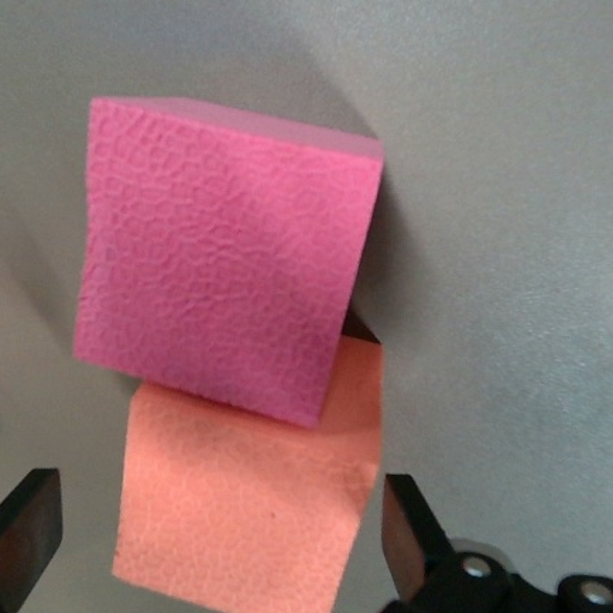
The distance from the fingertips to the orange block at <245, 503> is 0.036 m.
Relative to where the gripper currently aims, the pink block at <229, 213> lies 0.005 m to the right and 0.083 m up.
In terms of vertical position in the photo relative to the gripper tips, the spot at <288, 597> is further down.
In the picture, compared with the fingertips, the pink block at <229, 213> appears higher.
